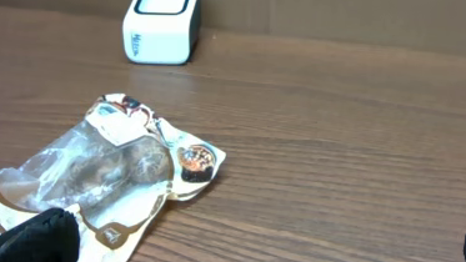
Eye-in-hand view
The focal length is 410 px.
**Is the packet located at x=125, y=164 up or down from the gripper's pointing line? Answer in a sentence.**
For pointing at the packet located at x=125, y=164, the required vertical shift in the end effector's frame is down.

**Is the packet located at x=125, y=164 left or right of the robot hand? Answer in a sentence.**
The lateral correction needed for the packet located at x=125, y=164 is to the left.

